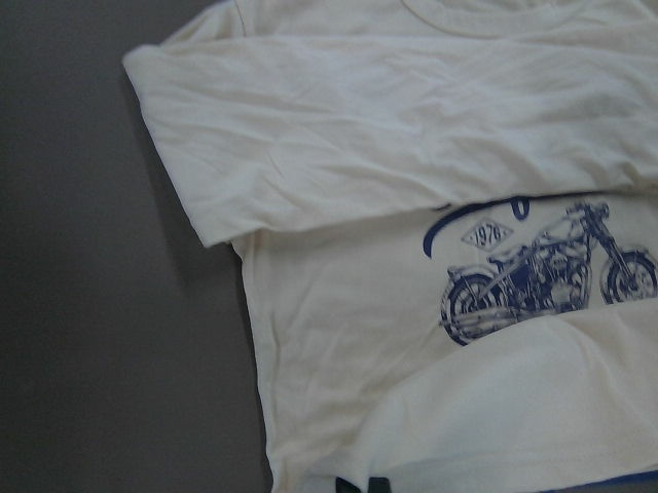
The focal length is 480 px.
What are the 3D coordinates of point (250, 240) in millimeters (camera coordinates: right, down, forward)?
(-52, -6, 311)

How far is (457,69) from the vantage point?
338mm

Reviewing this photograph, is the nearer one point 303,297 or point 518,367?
point 518,367

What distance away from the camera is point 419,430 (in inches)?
7.33

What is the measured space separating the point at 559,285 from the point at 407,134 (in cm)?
15.1

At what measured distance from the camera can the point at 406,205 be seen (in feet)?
1.080

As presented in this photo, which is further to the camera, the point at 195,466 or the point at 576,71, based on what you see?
the point at 576,71

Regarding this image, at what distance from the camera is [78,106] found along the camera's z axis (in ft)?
1.008

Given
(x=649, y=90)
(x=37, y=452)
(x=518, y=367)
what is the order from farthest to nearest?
(x=649, y=90) → (x=37, y=452) → (x=518, y=367)

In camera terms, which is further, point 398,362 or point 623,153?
point 623,153

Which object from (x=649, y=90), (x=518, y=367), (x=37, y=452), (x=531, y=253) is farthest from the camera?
(x=649, y=90)

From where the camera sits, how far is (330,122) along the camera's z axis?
31.5cm

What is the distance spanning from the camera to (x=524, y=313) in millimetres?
332

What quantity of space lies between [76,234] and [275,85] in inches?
6.21

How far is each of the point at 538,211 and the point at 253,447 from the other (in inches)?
9.87

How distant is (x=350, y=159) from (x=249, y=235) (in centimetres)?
8.3

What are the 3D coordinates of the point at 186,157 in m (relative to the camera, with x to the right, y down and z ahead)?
(-0.090, -0.058, 0.301)

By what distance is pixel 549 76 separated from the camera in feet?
1.153

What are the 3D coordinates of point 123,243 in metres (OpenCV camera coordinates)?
(-0.130, -0.003, 0.303)

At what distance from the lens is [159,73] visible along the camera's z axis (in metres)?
0.305

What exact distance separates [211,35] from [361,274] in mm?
187

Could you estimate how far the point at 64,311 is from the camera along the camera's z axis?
29.3 cm

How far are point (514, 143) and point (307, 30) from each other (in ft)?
0.537
